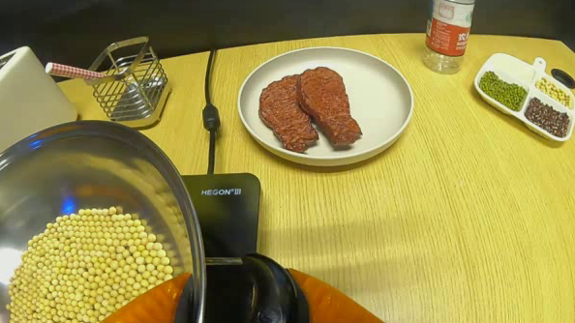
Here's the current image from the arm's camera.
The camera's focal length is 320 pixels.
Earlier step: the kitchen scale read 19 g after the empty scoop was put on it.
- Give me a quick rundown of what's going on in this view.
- A light wooden tabletop is set up with food items, seen from just above the gripper. Two pieces of reddish-brown meat sit on a pale round plate, and a metal bowl of yellowish beans fills the lower left. Around them are a small wire basket, a black device, a bottle with a red label and a white divided dish.
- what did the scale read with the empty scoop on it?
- The scale read 19 g.
- What distance separates the point at pixel (482, 228) from the camera (centimeters)? Reply in plain English.
- 25.0 cm, roughly.
- Where along the depth axis is the point at pixel (221, 210), counting from the camera (centimeters)? Reply in plain English.
- Depth: 23.3 cm.
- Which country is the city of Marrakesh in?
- Morocco
- What's the depth to the spot at pixel (271, 302) (centimeters)? Reply in plain English.
- Somewhere near 11.2 cm.
- The plate at pixel (376, 102) — depth (centimeters)? Reply in plain English.
- Its depth is about 36.5 cm.
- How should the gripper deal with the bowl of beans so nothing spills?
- Keep it level and move slowly.
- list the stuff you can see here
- I can see a metal bowl of beans, a plate with two pieces of meat, a wire basket, a black device with a cable, a bottle and a divided dish.
